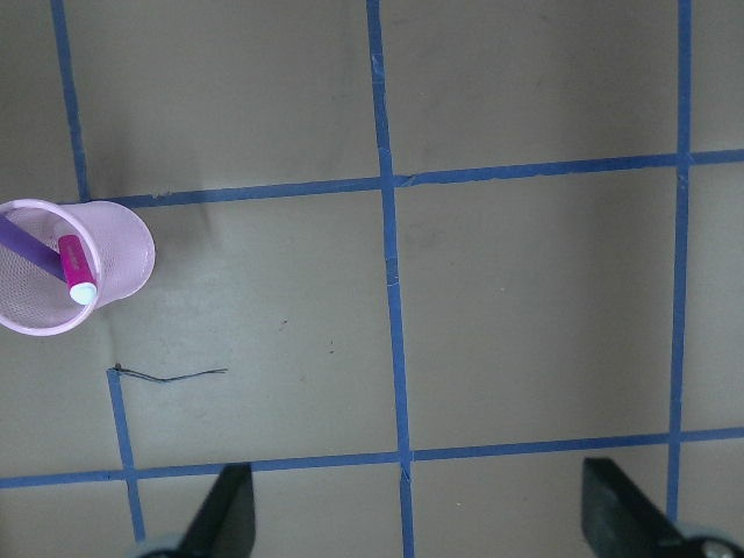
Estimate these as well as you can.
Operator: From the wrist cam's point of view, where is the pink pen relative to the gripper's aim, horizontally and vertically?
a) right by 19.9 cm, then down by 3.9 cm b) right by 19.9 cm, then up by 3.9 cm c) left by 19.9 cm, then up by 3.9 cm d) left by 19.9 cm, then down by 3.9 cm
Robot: c) left by 19.9 cm, then up by 3.9 cm
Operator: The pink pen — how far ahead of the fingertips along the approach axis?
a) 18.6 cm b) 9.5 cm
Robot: a) 18.6 cm
